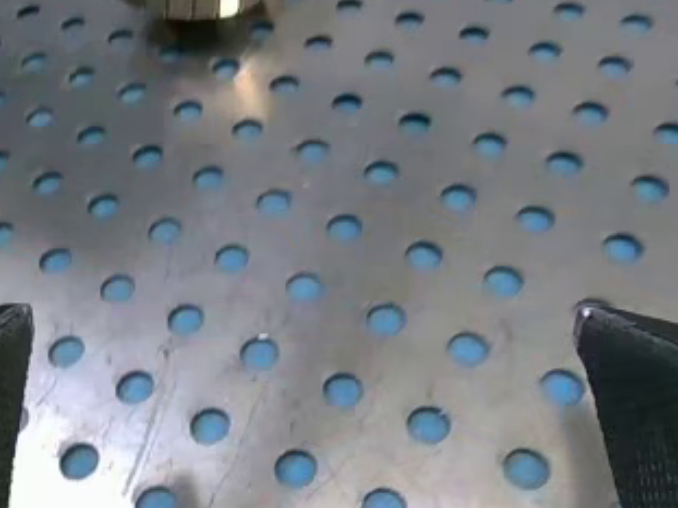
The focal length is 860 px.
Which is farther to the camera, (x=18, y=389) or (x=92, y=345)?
(x=92, y=345)

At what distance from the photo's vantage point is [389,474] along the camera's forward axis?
5.00 inches

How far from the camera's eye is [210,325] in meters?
0.14

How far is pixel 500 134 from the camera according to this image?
170 millimetres

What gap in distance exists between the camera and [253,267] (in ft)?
0.50

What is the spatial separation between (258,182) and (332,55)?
40 millimetres

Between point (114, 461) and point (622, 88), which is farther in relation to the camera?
point (622, 88)

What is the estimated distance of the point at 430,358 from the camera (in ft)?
0.46

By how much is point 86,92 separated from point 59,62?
1.5cm

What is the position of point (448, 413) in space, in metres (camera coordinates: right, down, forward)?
(0.016, 0.024, 0.133)

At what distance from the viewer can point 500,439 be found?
0.13 m

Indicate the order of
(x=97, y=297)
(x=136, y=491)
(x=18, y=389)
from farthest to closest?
(x=97, y=297) > (x=136, y=491) > (x=18, y=389)

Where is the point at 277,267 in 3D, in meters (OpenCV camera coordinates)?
(-0.011, 0.003, 0.152)

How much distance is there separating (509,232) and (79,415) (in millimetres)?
79

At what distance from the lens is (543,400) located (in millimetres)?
134

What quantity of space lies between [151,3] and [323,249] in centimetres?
7.2

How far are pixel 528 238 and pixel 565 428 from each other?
1.40 inches

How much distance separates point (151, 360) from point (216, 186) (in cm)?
4.2

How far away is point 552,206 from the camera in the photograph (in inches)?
6.18

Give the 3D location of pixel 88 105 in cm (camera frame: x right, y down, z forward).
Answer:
(-5.5, -3.2, 18.3)

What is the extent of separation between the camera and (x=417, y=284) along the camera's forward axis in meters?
0.15

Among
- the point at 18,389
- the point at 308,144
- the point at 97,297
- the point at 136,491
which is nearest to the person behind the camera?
the point at 18,389

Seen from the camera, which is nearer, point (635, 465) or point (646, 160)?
point (635, 465)
